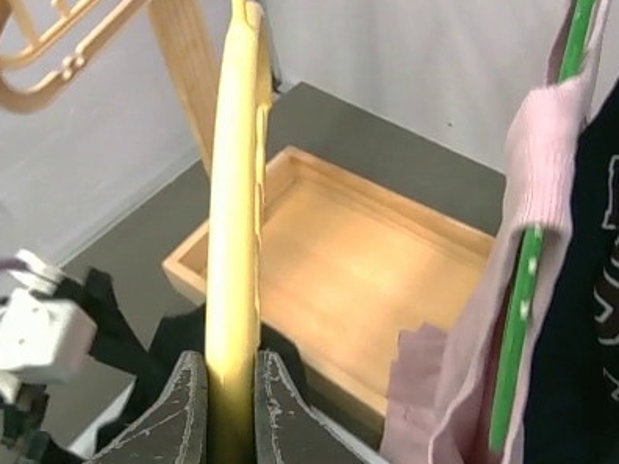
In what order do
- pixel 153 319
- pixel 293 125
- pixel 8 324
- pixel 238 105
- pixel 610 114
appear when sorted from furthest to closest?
pixel 293 125 → pixel 153 319 → pixel 610 114 → pixel 8 324 → pixel 238 105

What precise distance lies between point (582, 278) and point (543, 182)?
0.311m

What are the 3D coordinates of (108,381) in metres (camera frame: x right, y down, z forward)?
(-0.232, 0.173, 0.679)

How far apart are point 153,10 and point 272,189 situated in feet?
1.051

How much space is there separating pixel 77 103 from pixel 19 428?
0.557 metres

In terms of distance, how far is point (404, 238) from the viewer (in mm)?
750

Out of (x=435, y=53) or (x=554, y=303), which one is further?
(x=435, y=53)

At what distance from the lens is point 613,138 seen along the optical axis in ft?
1.485

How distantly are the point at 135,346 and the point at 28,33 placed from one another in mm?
229

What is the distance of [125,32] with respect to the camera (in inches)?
32.44

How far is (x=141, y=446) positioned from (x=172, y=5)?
1.706ft

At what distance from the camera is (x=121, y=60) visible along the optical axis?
2.741ft

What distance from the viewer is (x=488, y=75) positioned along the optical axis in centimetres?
72.7

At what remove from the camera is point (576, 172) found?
47.5cm

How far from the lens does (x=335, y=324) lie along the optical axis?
686 mm

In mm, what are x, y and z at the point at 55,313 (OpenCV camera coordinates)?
(-143, 46, 332)

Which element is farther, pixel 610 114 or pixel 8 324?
pixel 610 114

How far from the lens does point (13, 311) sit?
1.109 ft

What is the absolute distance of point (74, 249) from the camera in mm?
836

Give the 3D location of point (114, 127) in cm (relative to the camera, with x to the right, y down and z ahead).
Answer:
(-28.2, -15.1, 87.8)

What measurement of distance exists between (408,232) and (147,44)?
444 mm

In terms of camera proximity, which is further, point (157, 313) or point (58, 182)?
point (58, 182)

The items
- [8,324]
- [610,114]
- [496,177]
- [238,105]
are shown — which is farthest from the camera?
[496,177]
